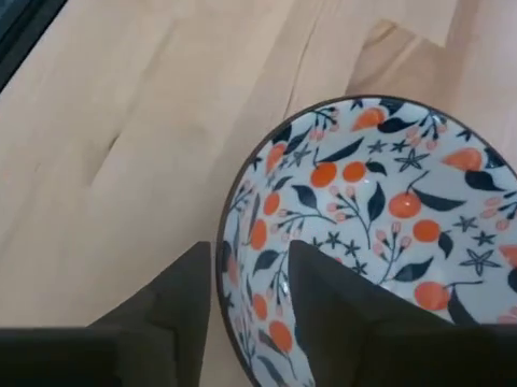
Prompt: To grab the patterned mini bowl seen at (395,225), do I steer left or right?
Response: Right for the patterned mini bowl seen at (395,225).

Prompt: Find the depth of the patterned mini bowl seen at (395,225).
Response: It's roughly 0.151 m from the lens.

